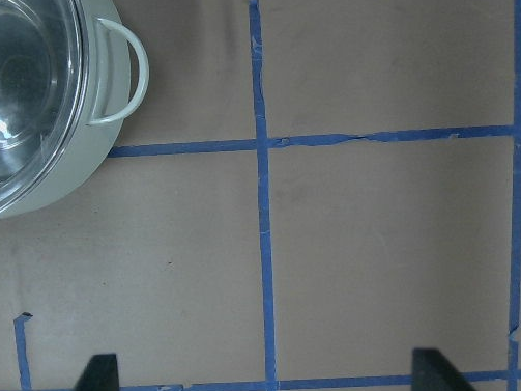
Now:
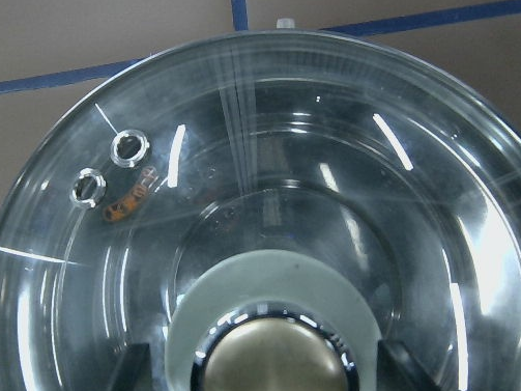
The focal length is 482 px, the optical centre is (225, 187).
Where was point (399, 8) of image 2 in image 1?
out of view
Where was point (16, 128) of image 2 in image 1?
out of view
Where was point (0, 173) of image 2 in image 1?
out of view
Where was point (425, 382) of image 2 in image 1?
on the gripper
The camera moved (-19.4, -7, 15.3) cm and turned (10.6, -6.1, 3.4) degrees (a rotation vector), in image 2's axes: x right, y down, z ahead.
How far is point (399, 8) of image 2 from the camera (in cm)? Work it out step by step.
Match in image 1: out of view, so can't triangulate
Depth by eye: about 31.9 cm
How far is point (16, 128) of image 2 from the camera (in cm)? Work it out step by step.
Match in image 1: out of view, so can't triangulate
Depth by eye: about 35.0 cm
